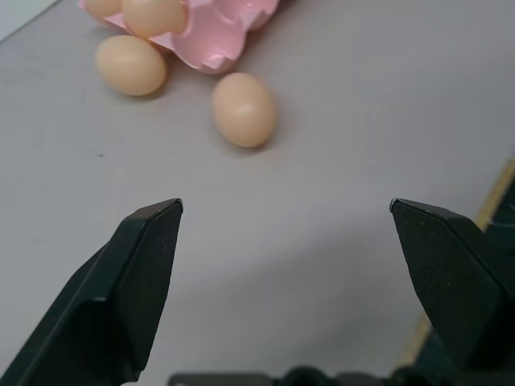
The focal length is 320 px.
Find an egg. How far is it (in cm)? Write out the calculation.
Location: (244, 104)
Edges: (244, 73), (244, 146)
Size in the image = 146 − 73 = 73 px
True size ≈ 4.5 cm
Distance = focal length × true size ÷ size in the image = 320 × 4.5 ÷ 73 = 19.7 cm
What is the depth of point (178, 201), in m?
0.097
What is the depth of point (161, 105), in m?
0.225
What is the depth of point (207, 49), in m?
0.232
